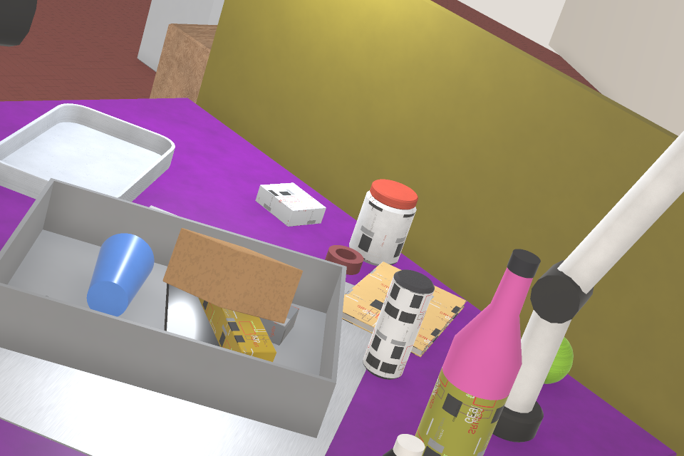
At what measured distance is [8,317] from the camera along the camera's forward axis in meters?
1.380

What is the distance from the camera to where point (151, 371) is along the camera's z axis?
4.593ft

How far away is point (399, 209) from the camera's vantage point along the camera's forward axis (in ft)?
6.068

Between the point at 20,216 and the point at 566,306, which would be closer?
the point at 566,306

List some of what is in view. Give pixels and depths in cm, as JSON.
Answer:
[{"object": "box", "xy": [290, 204], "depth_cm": 191.9}, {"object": "can", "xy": [398, 324], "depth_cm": 155.4}]

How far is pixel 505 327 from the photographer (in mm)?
1298

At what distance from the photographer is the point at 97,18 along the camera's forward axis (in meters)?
4.740

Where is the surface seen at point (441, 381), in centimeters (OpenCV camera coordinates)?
(10.5, 16.2, 133.7)

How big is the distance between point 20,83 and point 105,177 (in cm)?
219.9

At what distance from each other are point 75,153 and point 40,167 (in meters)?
0.090

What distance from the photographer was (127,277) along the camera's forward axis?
1.496m

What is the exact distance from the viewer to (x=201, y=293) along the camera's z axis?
145.7cm

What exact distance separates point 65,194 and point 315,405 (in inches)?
18.44

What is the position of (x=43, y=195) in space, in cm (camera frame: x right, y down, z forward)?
(-37.3, -4.0, 158.6)

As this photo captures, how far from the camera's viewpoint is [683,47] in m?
5.463

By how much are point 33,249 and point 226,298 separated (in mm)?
315

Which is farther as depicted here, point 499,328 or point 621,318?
point 621,318

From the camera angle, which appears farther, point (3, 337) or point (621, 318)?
point (621, 318)
